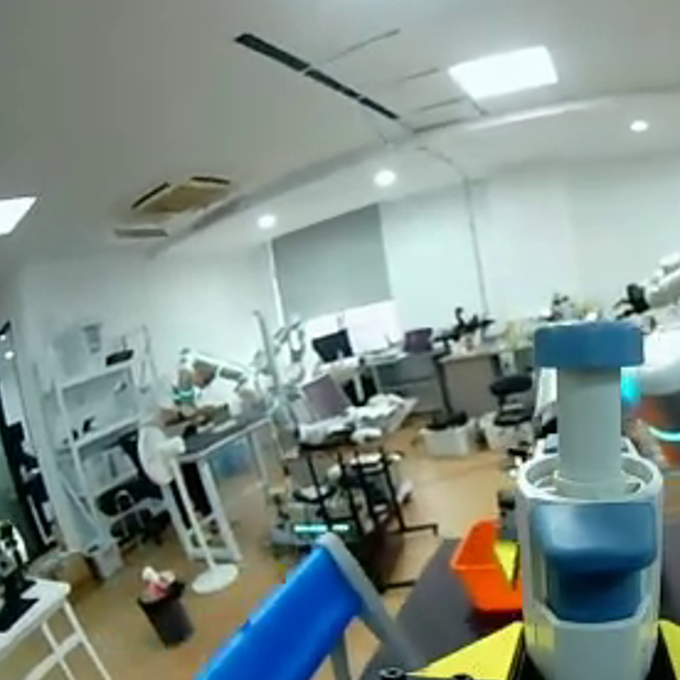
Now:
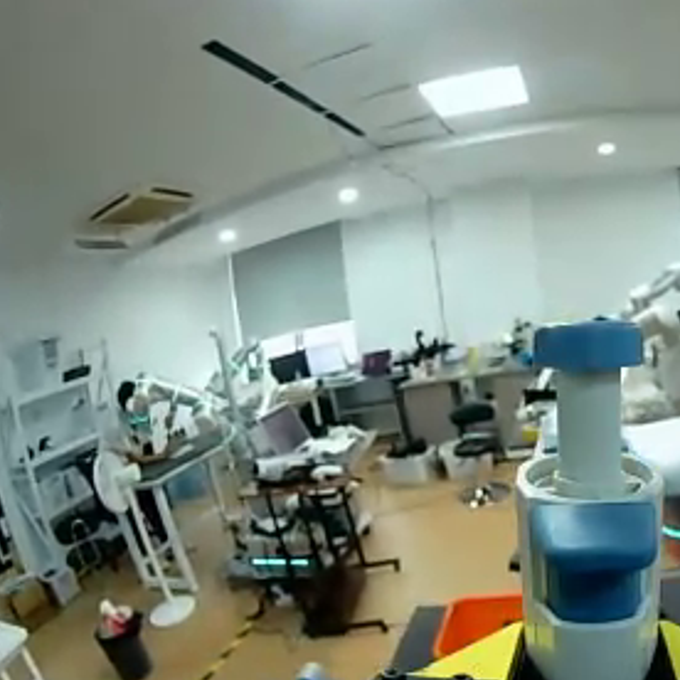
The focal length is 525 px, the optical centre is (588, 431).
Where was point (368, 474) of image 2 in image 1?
[409, 447]
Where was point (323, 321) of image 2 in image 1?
[365, 301]
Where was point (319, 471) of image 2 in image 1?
[358, 434]
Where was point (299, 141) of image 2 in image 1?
[334, 126]
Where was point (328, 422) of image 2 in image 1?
[370, 395]
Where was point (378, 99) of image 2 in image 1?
[410, 83]
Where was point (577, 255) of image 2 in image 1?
[614, 230]
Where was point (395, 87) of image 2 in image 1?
[426, 71]
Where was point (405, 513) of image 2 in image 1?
[445, 482]
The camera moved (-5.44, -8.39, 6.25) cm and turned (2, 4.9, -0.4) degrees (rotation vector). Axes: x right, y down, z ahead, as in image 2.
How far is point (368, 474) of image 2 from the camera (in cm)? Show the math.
In image 1: (409, 447)
Lens distortion: too large to triangulate
Depth by eye ≈ 424.2 cm
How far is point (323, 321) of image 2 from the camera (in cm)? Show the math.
In image 1: (365, 301)
Lens distortion: too large to triangulate
Depth by eye ≈ 524.0 cm
